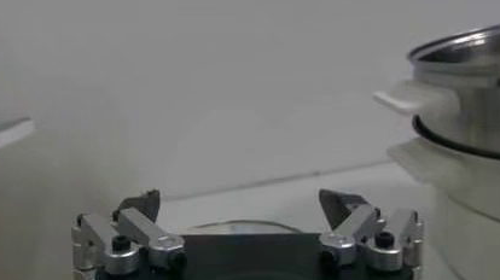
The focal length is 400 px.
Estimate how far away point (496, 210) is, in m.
0.313
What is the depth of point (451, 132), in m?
0.335
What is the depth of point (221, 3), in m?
0.673
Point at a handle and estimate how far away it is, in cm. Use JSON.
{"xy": [413, 98], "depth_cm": 33.7}
